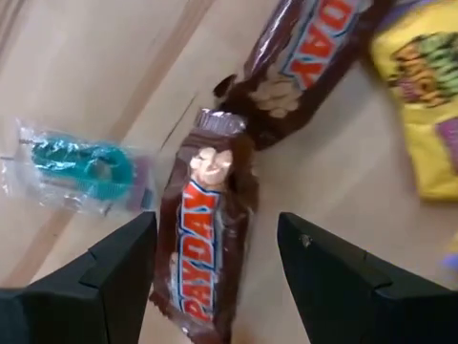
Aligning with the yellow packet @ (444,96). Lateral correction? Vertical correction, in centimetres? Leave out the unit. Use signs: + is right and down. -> 6.6, -4.6
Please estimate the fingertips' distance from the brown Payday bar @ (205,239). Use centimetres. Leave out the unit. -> 1.1
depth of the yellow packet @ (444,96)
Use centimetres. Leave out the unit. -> 9.2
